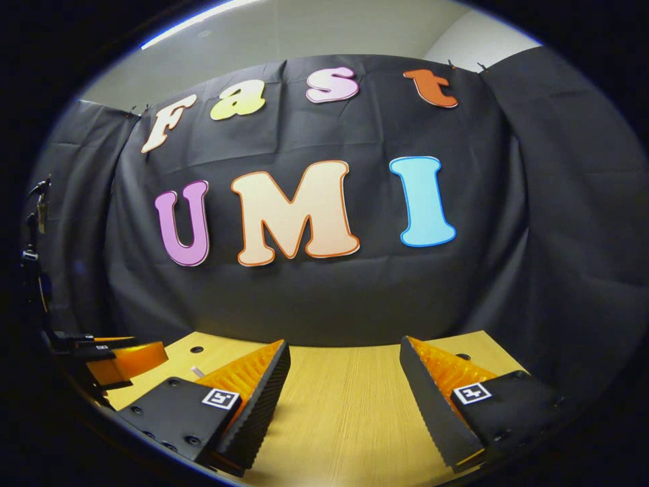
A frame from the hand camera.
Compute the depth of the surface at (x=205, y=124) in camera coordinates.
61.8cm
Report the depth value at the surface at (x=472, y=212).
52.5cm
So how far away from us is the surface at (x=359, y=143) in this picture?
55.4cm
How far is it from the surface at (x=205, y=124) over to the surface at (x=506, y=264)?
121.2cm
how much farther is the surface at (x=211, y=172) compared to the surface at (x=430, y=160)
10.7cm
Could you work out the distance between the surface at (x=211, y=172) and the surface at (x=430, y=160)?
68.8cm
